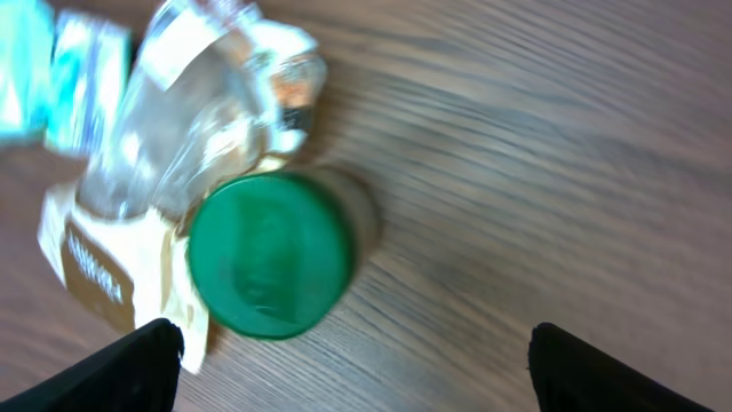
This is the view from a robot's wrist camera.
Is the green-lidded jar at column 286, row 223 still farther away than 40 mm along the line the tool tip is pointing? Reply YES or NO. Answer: YES
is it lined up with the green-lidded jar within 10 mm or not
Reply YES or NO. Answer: NO
